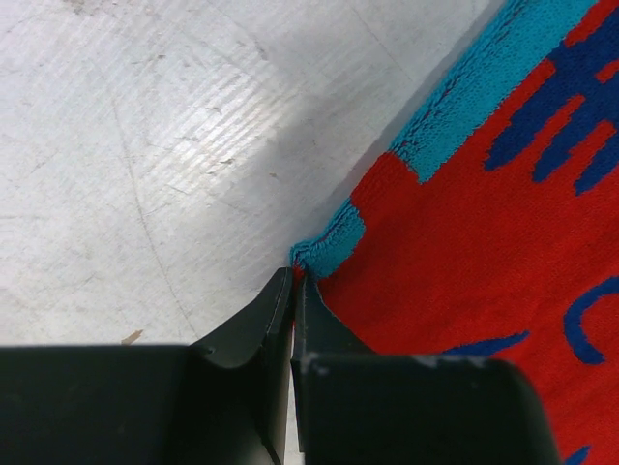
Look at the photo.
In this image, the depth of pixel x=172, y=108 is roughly 13 centimeters.
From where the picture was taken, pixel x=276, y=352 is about 8 centimeters away.
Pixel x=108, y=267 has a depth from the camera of 15 centimeters.
